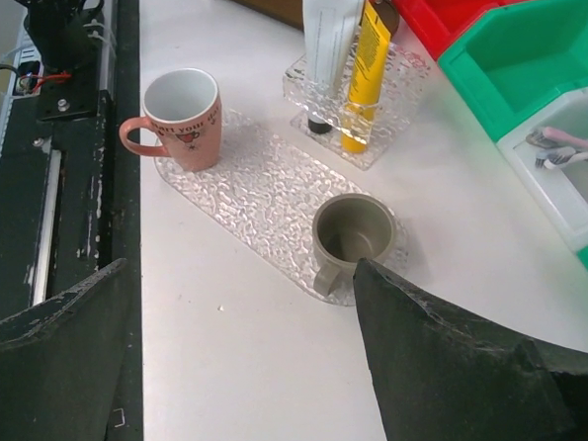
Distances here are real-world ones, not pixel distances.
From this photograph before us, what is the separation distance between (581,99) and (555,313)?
0.607 ft

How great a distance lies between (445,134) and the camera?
1.535ft

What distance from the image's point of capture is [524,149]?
1.341 feet

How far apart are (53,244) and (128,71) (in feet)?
0.846

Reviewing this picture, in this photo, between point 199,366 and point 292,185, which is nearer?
point 199,366

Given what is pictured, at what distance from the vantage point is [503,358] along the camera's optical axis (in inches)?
2.77

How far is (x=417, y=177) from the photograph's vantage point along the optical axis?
440mm

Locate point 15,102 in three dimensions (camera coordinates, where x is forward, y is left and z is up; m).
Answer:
(0.481, 0.338, 0.144)

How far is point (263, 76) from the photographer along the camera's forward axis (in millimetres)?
509

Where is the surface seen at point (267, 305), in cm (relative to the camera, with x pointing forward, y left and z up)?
(37.1, 2.4, -7.3)

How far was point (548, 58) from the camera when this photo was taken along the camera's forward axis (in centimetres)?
52.3

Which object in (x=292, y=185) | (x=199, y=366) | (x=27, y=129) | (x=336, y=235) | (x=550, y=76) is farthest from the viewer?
(x=550, y=76)

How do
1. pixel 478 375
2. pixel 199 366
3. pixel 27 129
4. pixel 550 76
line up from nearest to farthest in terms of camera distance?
1. pixel 478 375
2. pixel 199 366
3. pixel 27 129
4. pixel 550 76

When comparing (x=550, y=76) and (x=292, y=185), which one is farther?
(x=550, y=76)

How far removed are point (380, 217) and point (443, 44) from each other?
24.6 centimetres

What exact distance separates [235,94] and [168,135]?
5.97 inches

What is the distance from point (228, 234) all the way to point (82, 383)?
1.023 ft

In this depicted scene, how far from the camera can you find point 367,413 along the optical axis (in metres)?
0.331

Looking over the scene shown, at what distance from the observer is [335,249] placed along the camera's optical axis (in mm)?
387

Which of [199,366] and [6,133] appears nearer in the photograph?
[199,366]

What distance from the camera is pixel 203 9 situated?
57.5 cm

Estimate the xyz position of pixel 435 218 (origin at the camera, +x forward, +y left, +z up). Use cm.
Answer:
(41.7, -13.2, 0.2)

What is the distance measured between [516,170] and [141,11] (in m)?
0.511
